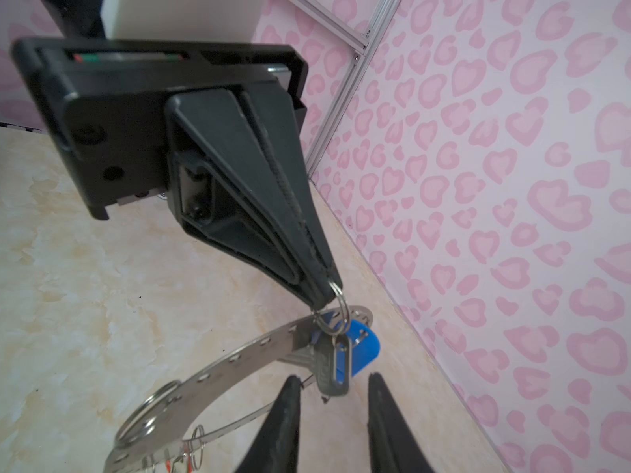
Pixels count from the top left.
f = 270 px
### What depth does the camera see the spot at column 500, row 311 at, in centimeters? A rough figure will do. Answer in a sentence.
The distance from the camera to the spot at column 500, row 311 is 50 cm.

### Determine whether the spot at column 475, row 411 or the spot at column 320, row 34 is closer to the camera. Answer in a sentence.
Of the spot at column 475, row 411 and the spot at column 320, row 34, the one in front from the camera's view is the spot at column 475, row 411.

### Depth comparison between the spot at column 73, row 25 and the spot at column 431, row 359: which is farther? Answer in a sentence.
Given the spot at column 73, row 25 and the spot at column 431, row 359, the farther one from the lens is the spot at column 431, row 359.

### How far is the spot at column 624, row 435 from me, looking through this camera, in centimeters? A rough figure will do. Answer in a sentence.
The distance from the camera to the spot at column 624, row 435 is 37 cm.

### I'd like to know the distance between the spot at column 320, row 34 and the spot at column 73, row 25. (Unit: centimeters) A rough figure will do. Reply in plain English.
Straight-line distance, the spot at column 320, row 34 to the spot at column 73, row 25: 70 cm.

